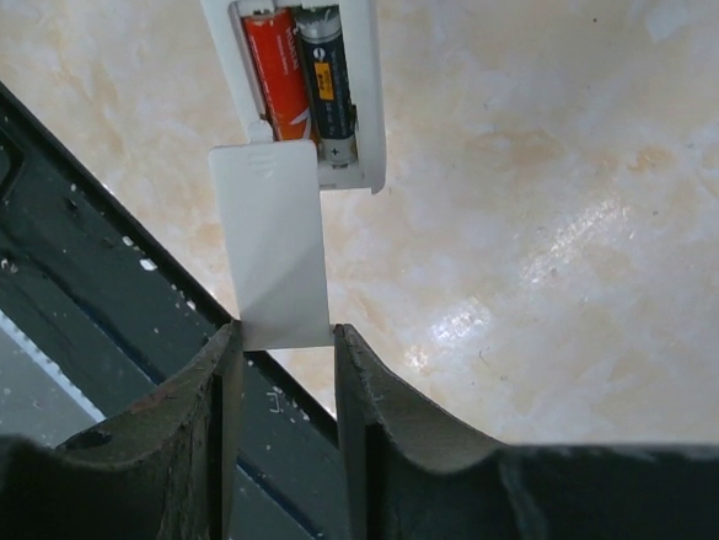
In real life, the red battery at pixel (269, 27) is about 1.1 inches long.
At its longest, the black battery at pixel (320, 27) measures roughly 1.5 inches.
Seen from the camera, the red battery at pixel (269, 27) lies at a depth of 4.3 inches.
